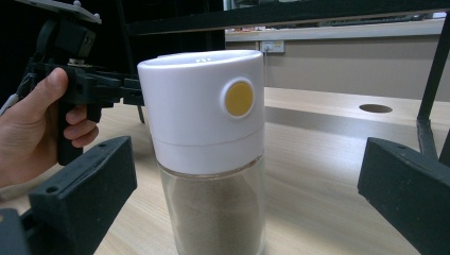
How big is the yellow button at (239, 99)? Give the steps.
Real span ≈ 1.3 cm
Edges: (239, 82), (239, 116)
Apparent span = 116 − 82 = 34 px
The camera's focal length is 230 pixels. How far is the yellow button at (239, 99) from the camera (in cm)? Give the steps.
Distance from the camera = focal length × real span ÷ apparent span = 230 × 1.3 ÷ 34 = 8.8 cm
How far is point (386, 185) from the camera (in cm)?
7.4
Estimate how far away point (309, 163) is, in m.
0.278
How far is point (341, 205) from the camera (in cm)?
21.0
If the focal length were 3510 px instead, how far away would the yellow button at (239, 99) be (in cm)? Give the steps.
Distance from the camera = focal length × real span ÷ apparent span = 3510 × 1.3 ÷ 34 = 134.2 cm
